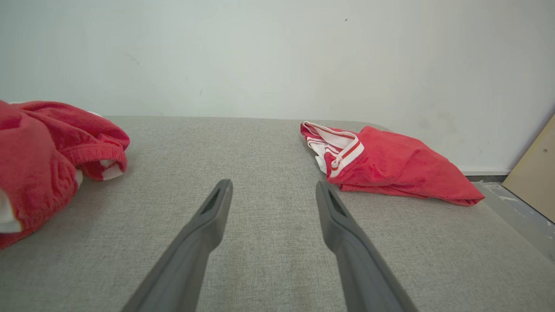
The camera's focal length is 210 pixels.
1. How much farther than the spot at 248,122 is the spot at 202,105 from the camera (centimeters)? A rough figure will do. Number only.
24
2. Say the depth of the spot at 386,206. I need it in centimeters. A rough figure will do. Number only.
24
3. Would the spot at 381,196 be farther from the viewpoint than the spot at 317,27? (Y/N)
N
